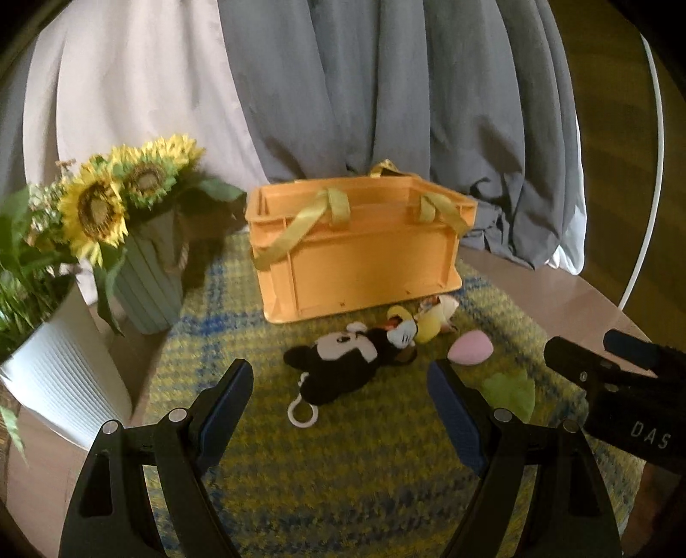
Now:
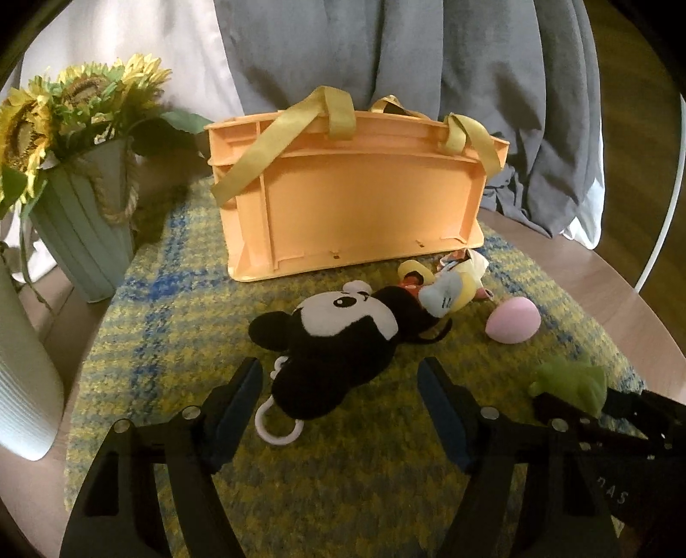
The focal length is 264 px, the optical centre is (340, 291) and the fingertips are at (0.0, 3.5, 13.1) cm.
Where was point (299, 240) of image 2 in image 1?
[315, 294]
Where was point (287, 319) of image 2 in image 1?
[308, 350]
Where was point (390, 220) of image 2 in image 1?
[382, 277]
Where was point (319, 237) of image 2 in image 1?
[330, 291]
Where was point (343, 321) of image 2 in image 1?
[341, 351]
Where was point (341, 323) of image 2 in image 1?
[340, 352]
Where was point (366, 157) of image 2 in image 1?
[360, 235]
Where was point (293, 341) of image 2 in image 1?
[311, 363]
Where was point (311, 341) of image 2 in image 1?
[322, 363]
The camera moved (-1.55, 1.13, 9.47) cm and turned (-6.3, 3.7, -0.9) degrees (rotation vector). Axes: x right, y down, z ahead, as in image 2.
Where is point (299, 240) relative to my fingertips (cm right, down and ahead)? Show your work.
In image 1: (315, 294)
Lens distortion: small
Without the rotation = (315, 294) rotated by (6.3, -3.7, 0.9) degrees = (298, 264)
Shift in y = 264 − 240 = 24 px
Pixels from centre = 264 − 291 = -27 px
Depth = (focal length × move down − pixels from centre × move ahead) ÷ shift = (264 × 1.13 − (-27) × 9.47) ÷ 24 = (298.32 − (-255.69)) ÷ 24 = 554.01 ÷ 24 = 23.1 cm
Right of the camera = (x − centre x) × depth ÷ focal length = (299 − 340) × 23.1 ÷ 264 = -3.6 cm
Down from the camera = (y − centre y) × depth ÷ focal length = (240 − 291) × 23.1 ÷ 264 = -4.5 cm
From the fingertips = (right, down, depth) − fingertips = (-3.6, -4.5, 23.1) − (0.0, 3.5, 13.1) = (-3.6, -8.0, 10.0) cm
Between the fingers? no
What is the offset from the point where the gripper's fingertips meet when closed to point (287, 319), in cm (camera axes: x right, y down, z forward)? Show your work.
In image 1: (308, 350)
Lens distortion: small
Without the rotation = (308, 350) rotated by (6.3, -3.7, 0.9) degrees = (291, 320)
Shift in x = 291 − 287 = 4 px, too small to triangulate
Estimated depth ≈ 16.0 cm
Right of the camera = (x − centre x) × depth ÷ focal length = (287 − 340) × 16.0 ÷ 264 = -3.2 cm
Down from the camera = (y − centre y) × depth ÷ focal length = (319 − 291) × 16.0 ÷ 264 = 1.7 cm
From the fingertips = (right, down, depth) − fingertips = (-3.2, 1.7, 16.0) − (0.0, 3.5, 13.1) = (-3.2, -1.8, 2.9) cm
Between the fingers? no
